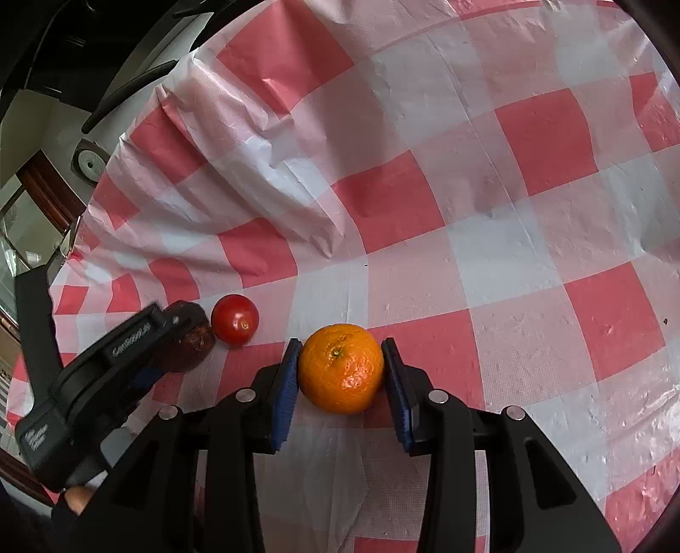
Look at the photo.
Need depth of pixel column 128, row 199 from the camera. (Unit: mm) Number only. 159
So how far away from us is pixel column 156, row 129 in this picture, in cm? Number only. 11.4
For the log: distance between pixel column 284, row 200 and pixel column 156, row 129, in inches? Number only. 4.1
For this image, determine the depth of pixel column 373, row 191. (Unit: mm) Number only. 152
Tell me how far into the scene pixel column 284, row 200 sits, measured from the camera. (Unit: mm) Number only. 153
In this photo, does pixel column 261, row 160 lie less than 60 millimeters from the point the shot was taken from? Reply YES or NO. NO
